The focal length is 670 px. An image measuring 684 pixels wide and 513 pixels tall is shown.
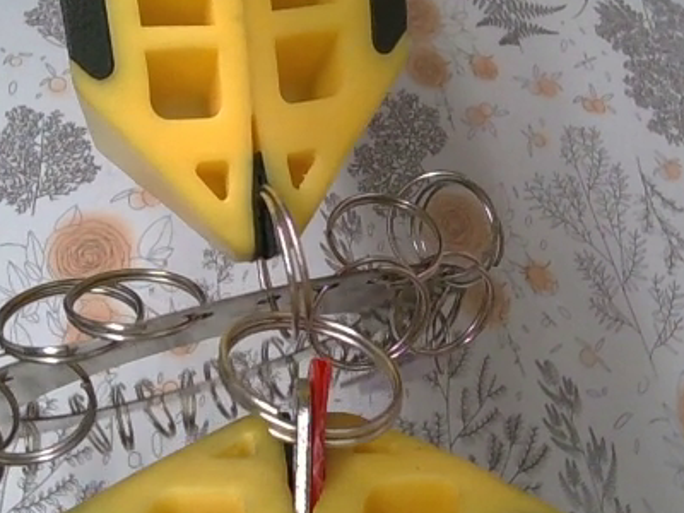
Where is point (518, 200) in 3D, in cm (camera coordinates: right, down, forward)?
(10.2, -3.3, 39.6)

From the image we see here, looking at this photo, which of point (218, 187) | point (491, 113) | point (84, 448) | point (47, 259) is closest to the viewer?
point (218, 187)

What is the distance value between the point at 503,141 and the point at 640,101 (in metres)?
0.116

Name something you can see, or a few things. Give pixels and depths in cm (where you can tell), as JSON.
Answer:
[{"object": "thin silver ring", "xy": [288, 253]}, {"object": "key", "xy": [318, 411], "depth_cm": 8.1}, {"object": "silver keyring", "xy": [245, 389]}, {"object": "flat metal strip", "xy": [219, 315]}]

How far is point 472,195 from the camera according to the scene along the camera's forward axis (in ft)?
1.273

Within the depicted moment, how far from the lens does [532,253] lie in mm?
386

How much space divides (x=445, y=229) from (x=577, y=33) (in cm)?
19.3

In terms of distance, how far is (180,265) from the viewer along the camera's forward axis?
0.325 m

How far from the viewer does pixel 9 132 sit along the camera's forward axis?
32.2 cm

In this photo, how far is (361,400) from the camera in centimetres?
32.8

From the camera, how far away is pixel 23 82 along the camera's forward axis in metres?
0.332

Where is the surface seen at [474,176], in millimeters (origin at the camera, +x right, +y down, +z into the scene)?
(77, -47, 393)

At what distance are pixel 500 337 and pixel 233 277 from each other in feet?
0.470

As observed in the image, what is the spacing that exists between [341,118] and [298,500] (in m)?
0.056

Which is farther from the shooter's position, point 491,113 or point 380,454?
point 491,113

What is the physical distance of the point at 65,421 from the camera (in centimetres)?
28.6

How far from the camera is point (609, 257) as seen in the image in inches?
15.78

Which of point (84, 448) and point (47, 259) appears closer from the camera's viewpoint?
point (84, 448)
